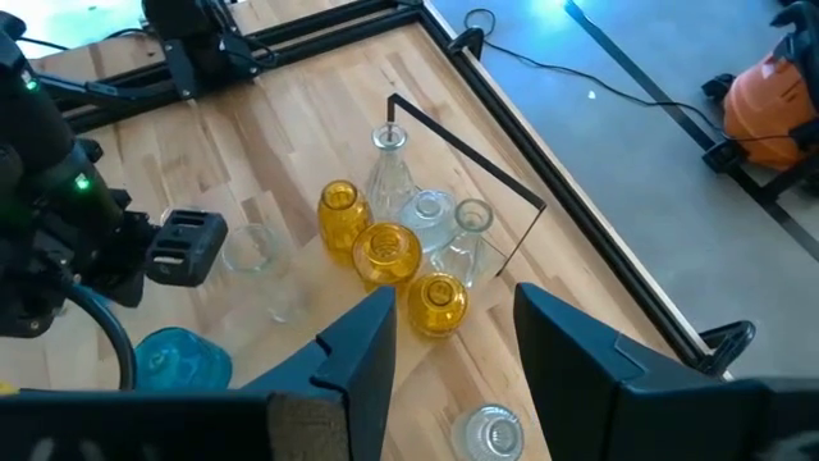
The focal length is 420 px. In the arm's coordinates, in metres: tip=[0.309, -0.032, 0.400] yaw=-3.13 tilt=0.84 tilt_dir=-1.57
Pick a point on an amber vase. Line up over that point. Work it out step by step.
Amber vase: at (388, 255)
Spot straight below the gripper: (422, 414)
Offset right in the image ≈ -0.036 m
Offset up in the image ≈ 0.135 m
Image right, in the arm's axes = (cos(yaw), sin(yaw)) = (cos(-3.13), sin(-3.13)) = (-1.000, -0.012)
Image up, in the arm's axes = (-sin(yaw), cos(yaw)) = (0.012, -1.000)
Move = offset right × image right + offset up × image up = -0.036 × (-1.000, -0.012) + 0.135 × (0.012, -1.000) = (0.038, -0.135) m
Target = tip + move = (0.309, -0.032) + (0.038, -0.135) = (0.347, -0.167) m
Distance to move = √(0.038² + (-0.135)²) = 0.140 m
Lined up to begin with (within 0.02 m)? 0.140 ≥ 0.02, so no
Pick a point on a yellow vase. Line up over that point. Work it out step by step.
Yellow vase: at (346, 217)
Spot straight below the gripper: (422, 414)
Offset right in the image ≈ -0.081 m
Offset up in the image ≈ 0.175 m
Image right, in the arm's axes = (cos(yaw), sin(yaw)) = (cos(-3.13), sin(-3.13)) = (-1.000, -0.012)
Image up, in the arm's axes = (-sin(yaw), cos(yaw)) = (0.012, -1.000)
Move = offset right × image right + offset up × image up = -0.081 × (-1.000, -0.012) + 0.175 × (0.012, -1.000) = (0.083, -0.174) m
Target = tip + move = (0.309, -0.032) + (0.083, -0.174) = (0.392, -0.206) m
Distance to move = √(0.083² + (-0.174)²) = 0.193 m
Lined up to begin with (within 0.02 m)? 0.193 ≥ 0.02, so no
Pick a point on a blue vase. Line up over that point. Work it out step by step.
Blue vase: at (183, 363)
Spot straight below the gripper: (422, 414)
Offset right in the image ≈ -0.214 m
Offset up in the image ≈ 0.030 m
Image right, in the arm's axes = (cos(yaw), sin(yaw)) = (cos(-3.13), sin(-3.13)) = (-1.000, -0.012)
Image up, in the arm's axes = (-sin(yaw), cos(yaw)) = (0.012, -1.000)
Move = offset right × image right + offset up × image up = -0.214 × (-1.000, -0.012) + 0.030 × (0.012, -1.000) = (0.214, -0.027) m
Target = tip + move = (0.309, -0.032) + (0.214, -0.027) = (0.523, -0.059) m
Distance to move = √(0.214² + (-0.027)²) = 0.216 m
Lined up to begin with (within 0.02 m)? 0.216 ≥ 0.02, so no
